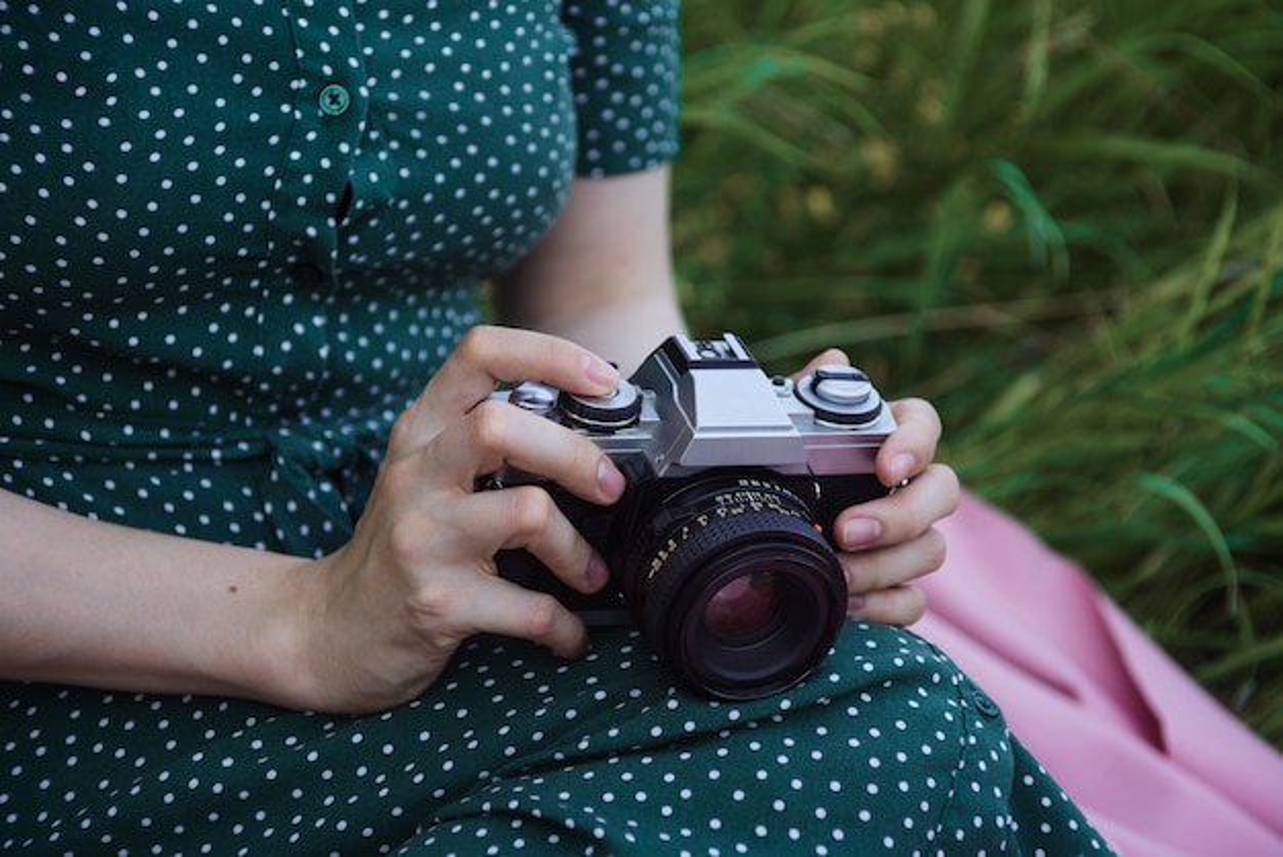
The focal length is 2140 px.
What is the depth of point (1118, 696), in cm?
87.8
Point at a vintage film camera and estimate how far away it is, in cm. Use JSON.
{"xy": [718, 511], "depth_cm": 64.8}
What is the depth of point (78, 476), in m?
0.717
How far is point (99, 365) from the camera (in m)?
0.711
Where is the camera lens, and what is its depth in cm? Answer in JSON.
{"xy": [734, 587], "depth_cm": 67.0}
